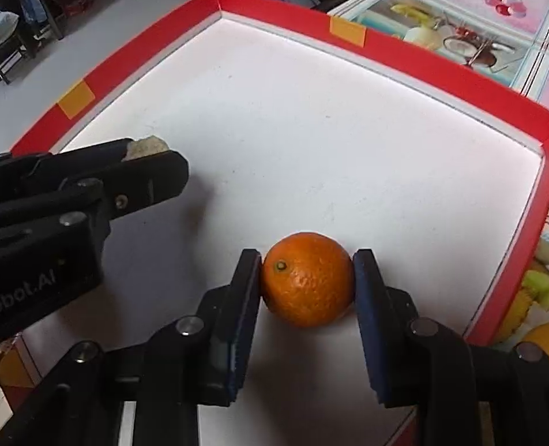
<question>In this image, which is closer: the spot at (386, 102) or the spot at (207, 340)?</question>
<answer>The spot at (207, 340)</answer>
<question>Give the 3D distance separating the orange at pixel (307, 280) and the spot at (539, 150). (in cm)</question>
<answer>13.7 cm</answer>
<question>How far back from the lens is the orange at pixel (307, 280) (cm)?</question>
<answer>10.9 cm</answer>
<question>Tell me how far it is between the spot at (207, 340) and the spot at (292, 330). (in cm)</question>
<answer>5.7 cm</answer>
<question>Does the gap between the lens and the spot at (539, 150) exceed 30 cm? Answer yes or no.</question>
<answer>No</answer>
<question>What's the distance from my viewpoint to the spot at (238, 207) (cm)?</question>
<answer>16.3 cm</answer>
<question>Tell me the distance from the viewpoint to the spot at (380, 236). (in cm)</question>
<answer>14.3 cm</answer>
